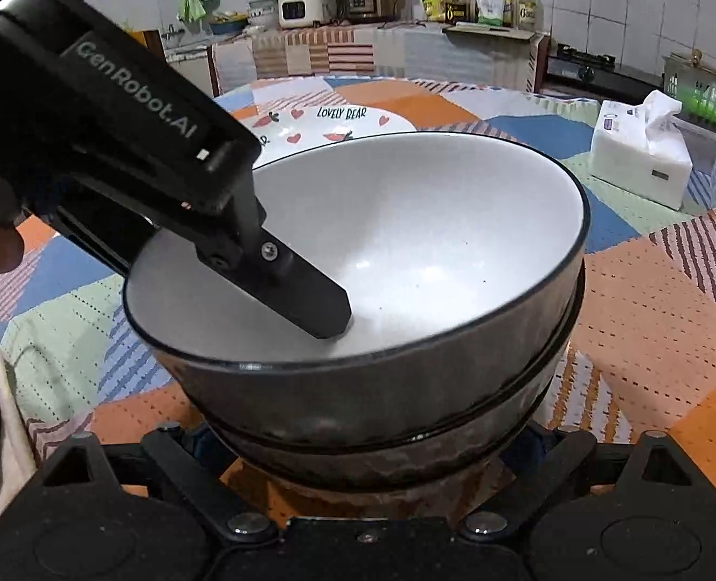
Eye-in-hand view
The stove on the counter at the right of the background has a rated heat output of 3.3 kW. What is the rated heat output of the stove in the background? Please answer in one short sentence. The stove has a rated heat output of 3.3 kW.
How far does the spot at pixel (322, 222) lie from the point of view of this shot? Around 5.8in
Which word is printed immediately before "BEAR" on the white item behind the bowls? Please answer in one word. Lovely
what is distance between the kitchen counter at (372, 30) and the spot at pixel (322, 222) Around 54.1in
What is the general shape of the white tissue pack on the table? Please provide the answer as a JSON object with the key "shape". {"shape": "rectangular box"}
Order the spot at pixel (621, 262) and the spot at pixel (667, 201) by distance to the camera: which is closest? The spot at pixel (621, 262)
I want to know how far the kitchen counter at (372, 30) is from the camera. Around 47.0in
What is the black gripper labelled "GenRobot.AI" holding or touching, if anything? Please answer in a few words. The top bowl of a stack
